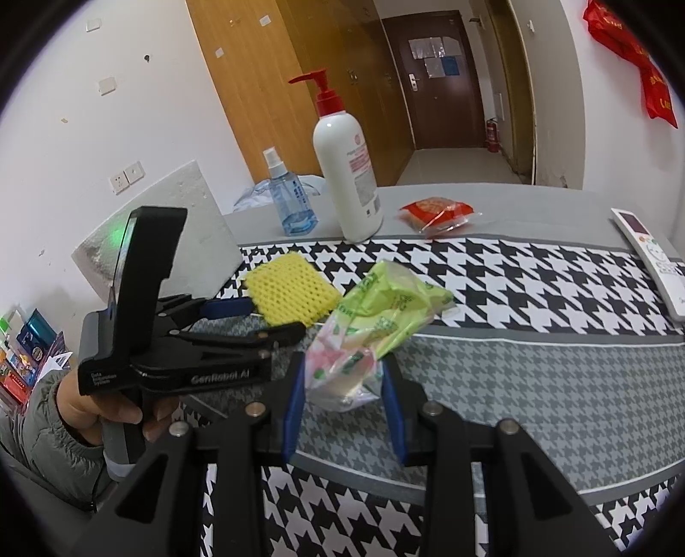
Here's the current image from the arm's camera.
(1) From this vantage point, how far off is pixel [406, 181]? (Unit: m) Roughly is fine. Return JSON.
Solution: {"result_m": 2.37}
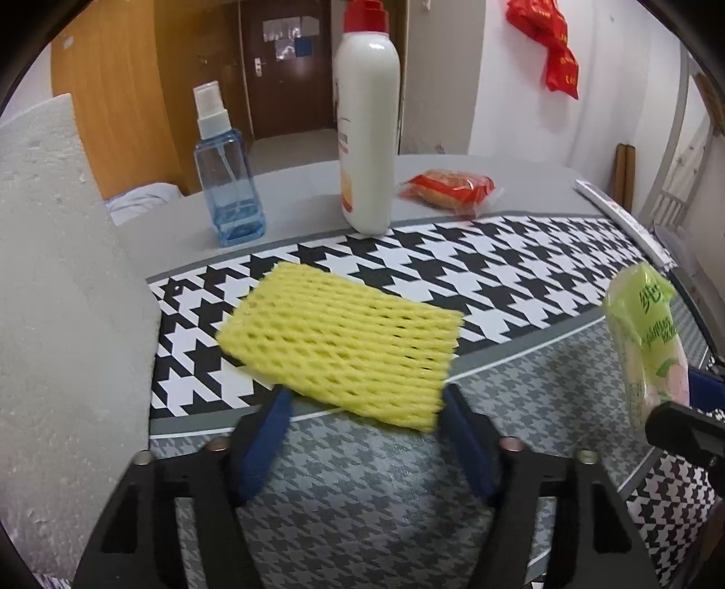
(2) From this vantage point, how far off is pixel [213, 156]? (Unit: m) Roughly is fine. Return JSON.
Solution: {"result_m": 0.15}
